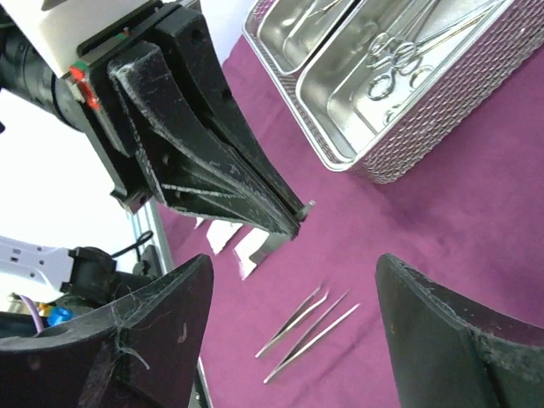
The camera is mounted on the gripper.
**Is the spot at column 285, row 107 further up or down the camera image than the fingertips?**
up

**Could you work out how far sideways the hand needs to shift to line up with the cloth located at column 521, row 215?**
right by 6.2 inches

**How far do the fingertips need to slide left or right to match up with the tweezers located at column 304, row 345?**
right by 0.3 inches

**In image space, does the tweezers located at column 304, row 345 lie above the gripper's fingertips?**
no

